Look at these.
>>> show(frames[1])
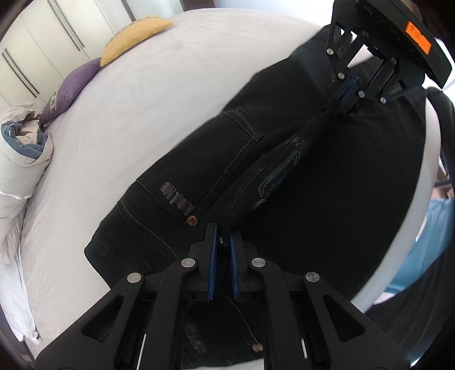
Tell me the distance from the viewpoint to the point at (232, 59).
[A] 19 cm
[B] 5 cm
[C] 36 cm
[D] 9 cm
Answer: [C] 36 cm
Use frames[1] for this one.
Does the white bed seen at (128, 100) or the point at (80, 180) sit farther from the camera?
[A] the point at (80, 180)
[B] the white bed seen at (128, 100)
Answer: [B] the white bed seen at (128, 100)
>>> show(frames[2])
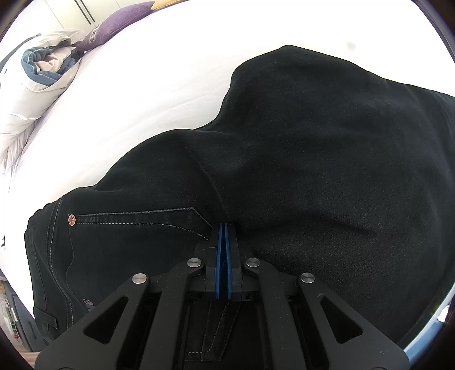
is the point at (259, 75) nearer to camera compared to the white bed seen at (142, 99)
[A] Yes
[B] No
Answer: [A] Yes
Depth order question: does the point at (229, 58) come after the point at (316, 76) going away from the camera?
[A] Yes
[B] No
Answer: [A] Yes
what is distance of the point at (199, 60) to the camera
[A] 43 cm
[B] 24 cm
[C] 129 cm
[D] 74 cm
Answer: [B] 24 cm
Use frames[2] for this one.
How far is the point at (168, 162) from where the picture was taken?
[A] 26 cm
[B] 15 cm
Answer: [B] 15 cm
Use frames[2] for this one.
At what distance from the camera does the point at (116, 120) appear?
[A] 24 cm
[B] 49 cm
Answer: [A] 24 cm
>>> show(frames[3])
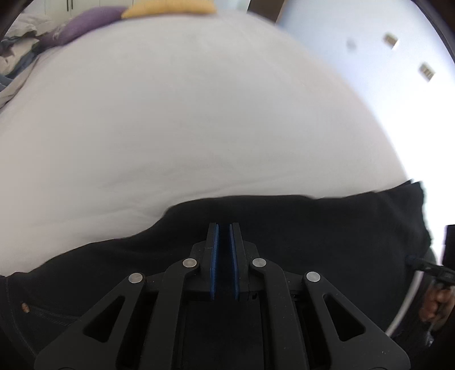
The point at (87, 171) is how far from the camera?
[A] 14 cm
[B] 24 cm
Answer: [B] 24 cm
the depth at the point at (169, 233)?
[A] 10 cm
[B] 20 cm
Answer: [B] 20 cm
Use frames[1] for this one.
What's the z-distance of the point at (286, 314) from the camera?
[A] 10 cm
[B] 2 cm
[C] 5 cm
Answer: [C] 5 cm
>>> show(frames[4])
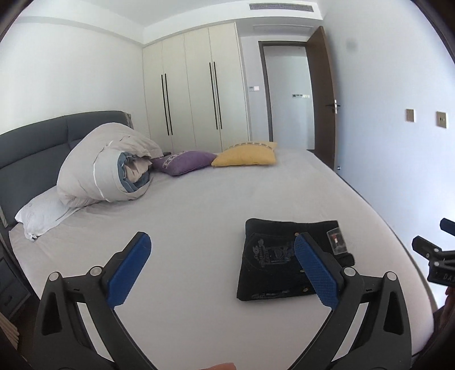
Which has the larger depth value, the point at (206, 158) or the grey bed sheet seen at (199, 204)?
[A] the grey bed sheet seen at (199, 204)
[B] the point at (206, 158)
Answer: [B] the point at (206, 158)
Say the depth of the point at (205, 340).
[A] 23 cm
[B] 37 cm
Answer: [A] 23 cm
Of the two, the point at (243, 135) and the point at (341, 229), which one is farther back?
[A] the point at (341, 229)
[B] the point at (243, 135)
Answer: [B] the point at (243, 135)
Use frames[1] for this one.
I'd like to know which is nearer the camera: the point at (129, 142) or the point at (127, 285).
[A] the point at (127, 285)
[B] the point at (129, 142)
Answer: [A] the point at (127, 285)
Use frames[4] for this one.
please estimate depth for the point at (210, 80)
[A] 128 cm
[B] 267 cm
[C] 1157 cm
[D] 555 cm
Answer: [B] 267 cm
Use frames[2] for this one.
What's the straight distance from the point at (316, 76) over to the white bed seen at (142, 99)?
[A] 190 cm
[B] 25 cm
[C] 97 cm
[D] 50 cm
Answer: [B] 25 cm
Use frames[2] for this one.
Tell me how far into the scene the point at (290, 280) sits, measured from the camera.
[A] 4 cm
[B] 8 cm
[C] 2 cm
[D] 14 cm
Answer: [B] 8 cm
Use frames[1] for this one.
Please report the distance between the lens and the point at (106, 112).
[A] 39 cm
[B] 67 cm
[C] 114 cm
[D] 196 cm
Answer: [A] 39 cm
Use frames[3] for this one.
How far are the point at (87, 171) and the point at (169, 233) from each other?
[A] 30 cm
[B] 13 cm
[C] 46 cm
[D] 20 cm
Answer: [D] 20 cm
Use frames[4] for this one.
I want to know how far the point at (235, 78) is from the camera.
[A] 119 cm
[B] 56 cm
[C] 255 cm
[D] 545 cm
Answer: [C] 255 cm
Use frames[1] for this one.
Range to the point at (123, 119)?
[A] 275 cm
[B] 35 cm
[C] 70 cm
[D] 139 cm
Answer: [B] 35 cm
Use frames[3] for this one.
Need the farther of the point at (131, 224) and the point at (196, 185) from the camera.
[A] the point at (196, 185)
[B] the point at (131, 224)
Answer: [A] the point at (196, 185)
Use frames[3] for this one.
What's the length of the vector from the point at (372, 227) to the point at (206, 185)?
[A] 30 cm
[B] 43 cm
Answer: [A] 30 cm
